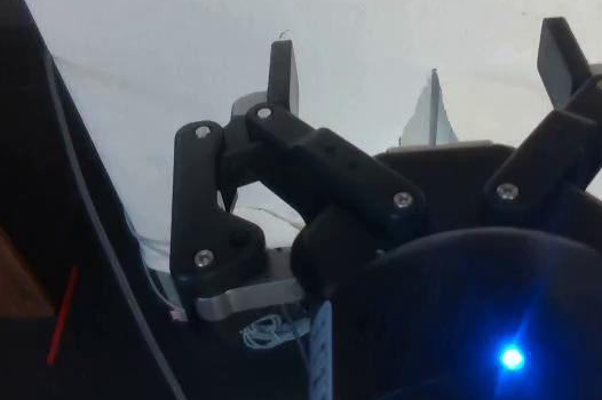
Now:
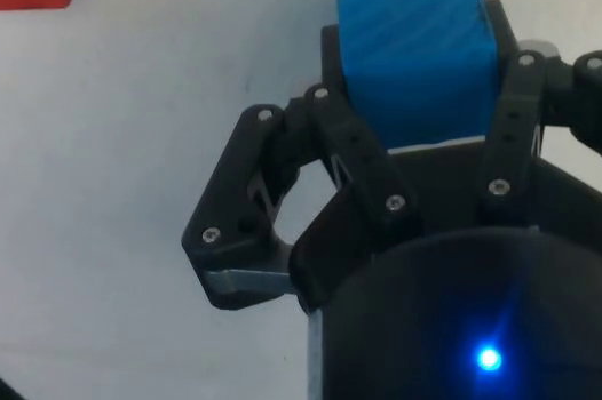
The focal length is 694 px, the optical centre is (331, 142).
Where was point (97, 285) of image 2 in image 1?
[190, 31]
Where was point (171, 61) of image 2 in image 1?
out of view
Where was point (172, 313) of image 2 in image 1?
[236, 67]
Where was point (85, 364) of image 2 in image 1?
[153, 106]
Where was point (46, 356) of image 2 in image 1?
[126, 94]
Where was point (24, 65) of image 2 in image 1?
out of view
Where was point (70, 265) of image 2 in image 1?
[176, 10]
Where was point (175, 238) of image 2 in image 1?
out of view
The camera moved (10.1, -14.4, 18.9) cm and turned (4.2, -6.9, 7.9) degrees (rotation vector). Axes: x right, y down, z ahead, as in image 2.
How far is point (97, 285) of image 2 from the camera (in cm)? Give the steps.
Match in image 1: (190, 31)
Lens distortion: small
With the camera's turn undone = (190, 31) rotated by (-4.2, 6.9, -7.9) degrees = (266, 98)
Disparity in y = 98 - 285 = -187 px
Pixels from centre = 98 - 142 = -44 px
Depth = (focal length × move down - pixels from centre × move ahead) / disparity = (694 × (-14.4) - (-44) × 18.9) / (-187) = (-9993.6 - (-831.6)) / (-187) = -9162 / (-187) = 49.0 cm
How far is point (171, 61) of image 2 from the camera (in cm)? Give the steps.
Match in image 1: out of view, so can't triangulate
Depth ≈ 35.8 cm
